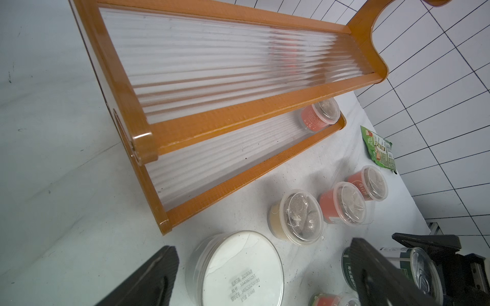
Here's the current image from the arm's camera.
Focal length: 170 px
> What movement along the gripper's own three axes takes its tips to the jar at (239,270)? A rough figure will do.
1 in to the left, 3 in down, 1 in forward
